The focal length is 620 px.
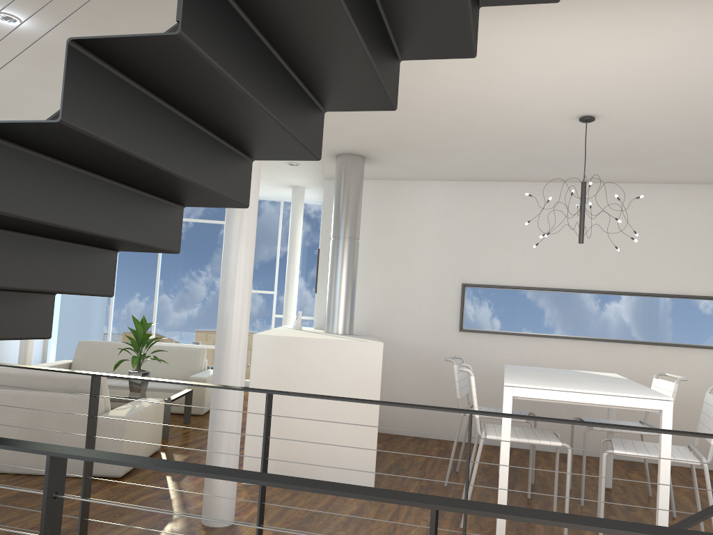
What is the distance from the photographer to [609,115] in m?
3.46

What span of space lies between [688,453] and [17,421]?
346cm

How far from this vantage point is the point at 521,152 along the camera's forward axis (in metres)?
4.29

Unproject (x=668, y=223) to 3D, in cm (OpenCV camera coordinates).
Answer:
(247, -47, 489)

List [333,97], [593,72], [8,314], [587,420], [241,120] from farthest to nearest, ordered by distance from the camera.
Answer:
[587,420], [593,72], [8,314], [333,97], [241,120]

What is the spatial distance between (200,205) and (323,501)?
185 centimetres

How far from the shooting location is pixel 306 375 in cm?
352

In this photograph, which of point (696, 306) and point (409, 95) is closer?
point (409, 95)

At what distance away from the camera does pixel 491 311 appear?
5.25 meters

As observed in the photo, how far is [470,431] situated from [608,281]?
137 inches

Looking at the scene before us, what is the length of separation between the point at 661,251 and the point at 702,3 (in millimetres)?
2984

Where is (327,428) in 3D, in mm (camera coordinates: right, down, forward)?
(-165, 826, 3516)

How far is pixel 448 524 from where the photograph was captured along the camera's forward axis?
3.02m

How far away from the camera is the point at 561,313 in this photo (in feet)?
16.8

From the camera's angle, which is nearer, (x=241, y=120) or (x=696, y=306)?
(x=241, y=120)

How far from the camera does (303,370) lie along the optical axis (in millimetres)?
3524

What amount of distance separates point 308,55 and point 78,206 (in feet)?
2.38

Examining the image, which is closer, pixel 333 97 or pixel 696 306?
pixel 333 97

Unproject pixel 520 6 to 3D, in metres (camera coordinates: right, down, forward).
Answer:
(0.62, -1.05, 2.35)

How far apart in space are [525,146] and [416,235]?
1436 mm

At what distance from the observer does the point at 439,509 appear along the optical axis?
0.93 metres

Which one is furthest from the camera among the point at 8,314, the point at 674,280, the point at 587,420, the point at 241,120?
the point at 674,280

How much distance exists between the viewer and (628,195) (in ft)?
16.3
